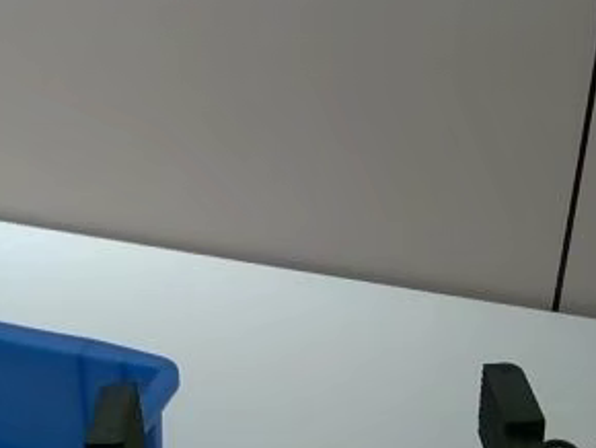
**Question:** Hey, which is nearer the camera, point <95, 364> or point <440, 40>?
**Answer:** It's point <95, 364>.

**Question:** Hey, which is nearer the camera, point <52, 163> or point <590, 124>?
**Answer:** It's point <590, 124>.

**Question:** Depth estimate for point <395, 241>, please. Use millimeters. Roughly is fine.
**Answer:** Looks like 596 mm.

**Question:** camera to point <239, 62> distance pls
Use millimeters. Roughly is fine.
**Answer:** It's 574 mm away.

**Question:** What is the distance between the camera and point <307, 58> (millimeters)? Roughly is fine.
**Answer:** Somewhere near 558 mm.

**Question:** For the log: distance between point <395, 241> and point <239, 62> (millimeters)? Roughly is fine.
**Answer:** My estimate is 172 mm.

